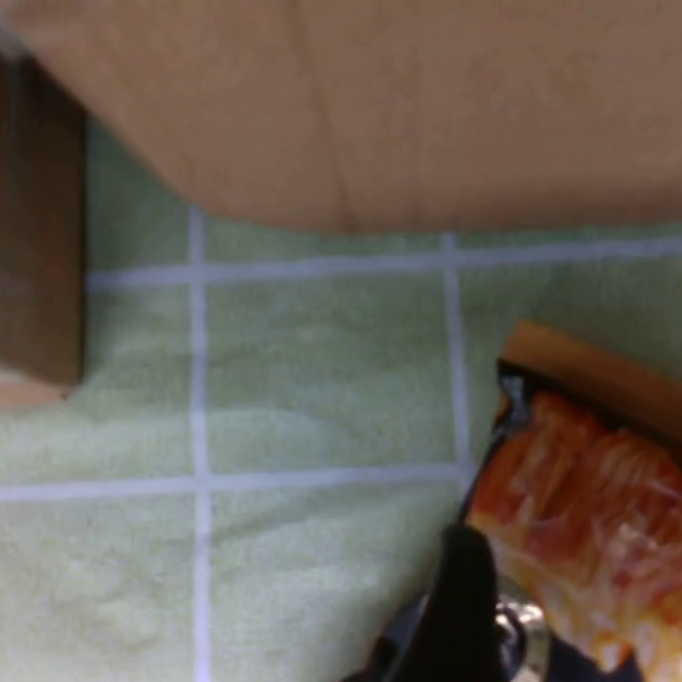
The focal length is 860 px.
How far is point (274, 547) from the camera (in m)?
0.166
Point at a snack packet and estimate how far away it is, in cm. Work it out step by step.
Pixel: (632, 498)
Opposite edges: (570, 646), (681, 385)
Apparent size = √((681 - 570)² + (646 - 385)²) = 284 px
Real size ≈ 4.8 cm
Distance from the camera = focal length · real size / apparent size = 860 · 4.8 / 284 = 14.5 cm
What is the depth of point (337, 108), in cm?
10.5
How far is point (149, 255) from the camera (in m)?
0.179
